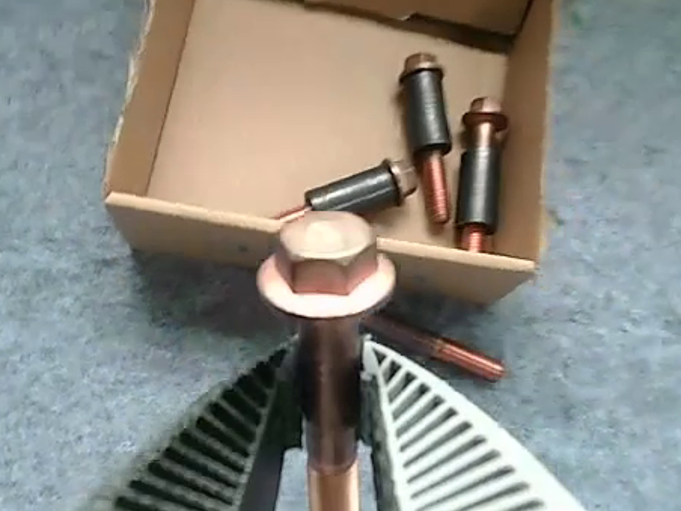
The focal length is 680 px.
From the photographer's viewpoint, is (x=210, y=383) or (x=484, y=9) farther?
(x=484, y=9)

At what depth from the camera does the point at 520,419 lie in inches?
10.70

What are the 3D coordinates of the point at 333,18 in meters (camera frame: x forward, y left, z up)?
(0.314, 0.003, 0.109)

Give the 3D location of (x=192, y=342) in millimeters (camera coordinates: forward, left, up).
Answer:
(267, 58, -34)

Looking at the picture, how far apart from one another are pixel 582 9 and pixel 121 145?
233 millimetres

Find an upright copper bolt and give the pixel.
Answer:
[329, 276]

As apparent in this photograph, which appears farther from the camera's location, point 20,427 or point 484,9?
point 484,9

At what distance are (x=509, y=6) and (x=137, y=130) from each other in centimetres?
17.2

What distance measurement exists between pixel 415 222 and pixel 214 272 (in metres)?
0.086

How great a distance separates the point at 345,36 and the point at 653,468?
226 mm

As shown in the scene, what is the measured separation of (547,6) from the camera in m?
0.278

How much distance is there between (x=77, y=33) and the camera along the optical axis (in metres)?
0.302

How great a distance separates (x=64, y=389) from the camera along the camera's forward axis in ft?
0.842

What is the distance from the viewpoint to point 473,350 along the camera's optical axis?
27.2 cm

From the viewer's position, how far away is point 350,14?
316 millimetres

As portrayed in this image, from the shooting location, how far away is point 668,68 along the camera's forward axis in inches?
13.02

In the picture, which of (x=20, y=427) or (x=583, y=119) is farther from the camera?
(x=583, y=119)

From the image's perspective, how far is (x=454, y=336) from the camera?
279 millimetres
